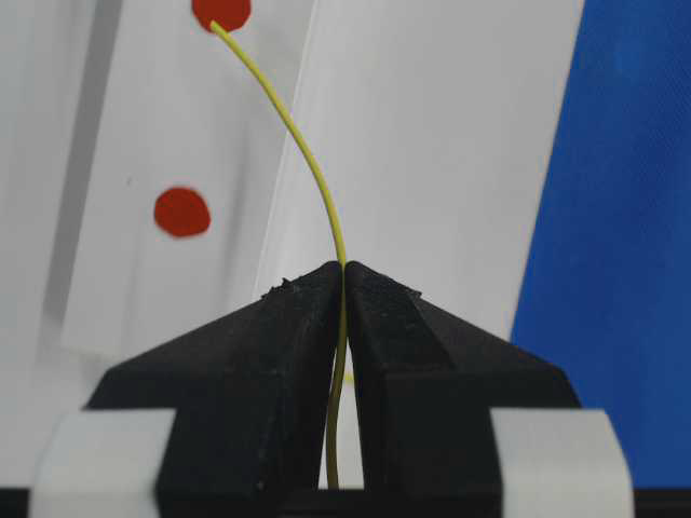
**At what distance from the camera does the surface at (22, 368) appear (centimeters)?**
22.2

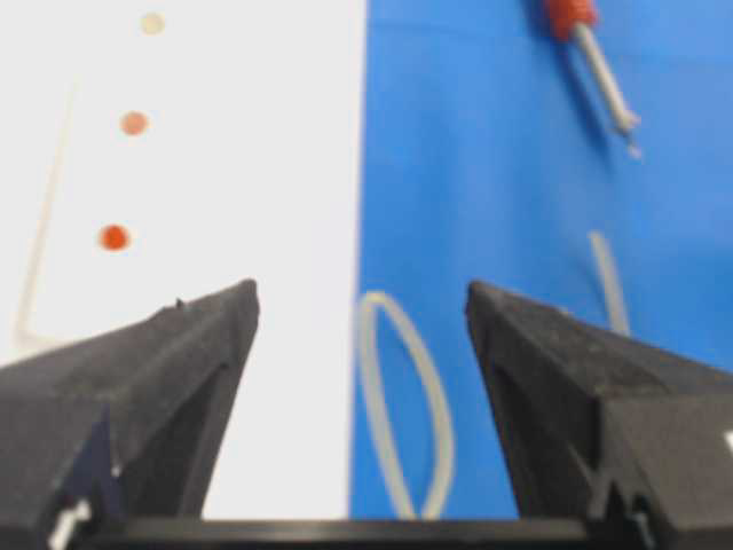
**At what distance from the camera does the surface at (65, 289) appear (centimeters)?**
31.5

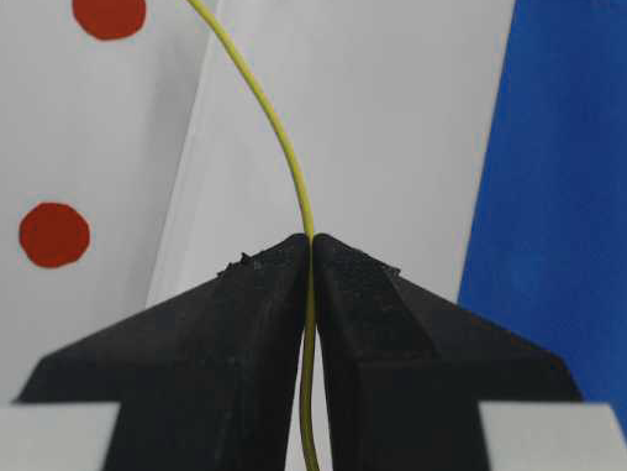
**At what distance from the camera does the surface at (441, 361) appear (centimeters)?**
7.6

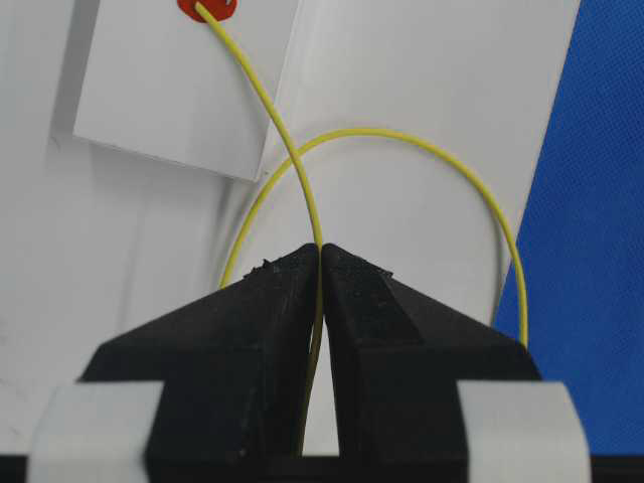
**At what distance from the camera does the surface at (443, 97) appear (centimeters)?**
20.5

